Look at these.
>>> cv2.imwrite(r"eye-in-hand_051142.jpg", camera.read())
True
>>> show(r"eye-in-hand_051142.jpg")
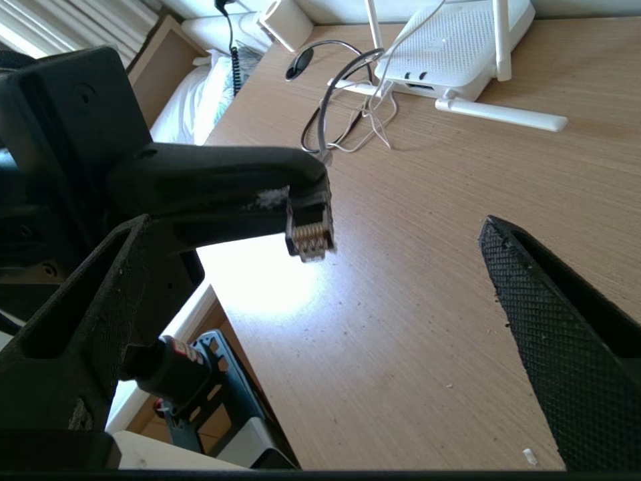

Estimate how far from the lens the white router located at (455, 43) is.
0.549 m.
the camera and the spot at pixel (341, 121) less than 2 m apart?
Yep.
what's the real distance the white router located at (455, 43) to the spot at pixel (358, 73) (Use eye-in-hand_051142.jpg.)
0.238 m.
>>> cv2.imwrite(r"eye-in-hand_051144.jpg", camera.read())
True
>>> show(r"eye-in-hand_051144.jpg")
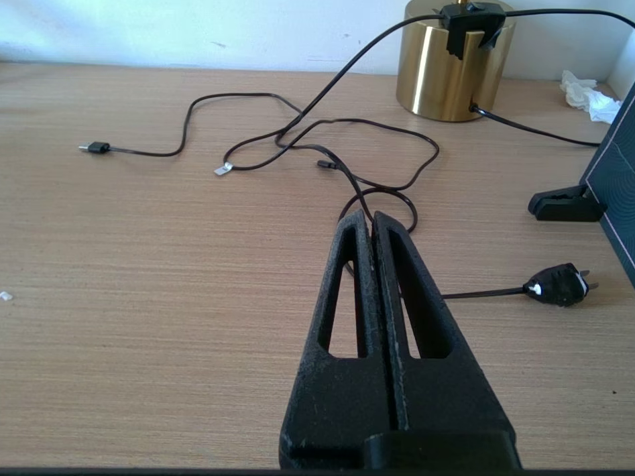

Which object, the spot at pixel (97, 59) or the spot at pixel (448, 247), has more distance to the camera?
The spot at pixel (97, 59).
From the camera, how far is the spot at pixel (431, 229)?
0.386 m.
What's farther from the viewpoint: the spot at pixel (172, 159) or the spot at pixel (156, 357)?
The spot at pixel (172, 159).
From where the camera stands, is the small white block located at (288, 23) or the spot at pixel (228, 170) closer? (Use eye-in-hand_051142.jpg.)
The spot at pixel (228, 170).
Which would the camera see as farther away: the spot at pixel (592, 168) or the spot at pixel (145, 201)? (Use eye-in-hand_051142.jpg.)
The spot at pixel (592, 168).
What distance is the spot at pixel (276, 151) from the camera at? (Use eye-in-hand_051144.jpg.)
0.463 m.
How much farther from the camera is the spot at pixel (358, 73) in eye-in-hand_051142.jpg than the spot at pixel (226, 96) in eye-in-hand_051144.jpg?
0.218 m.
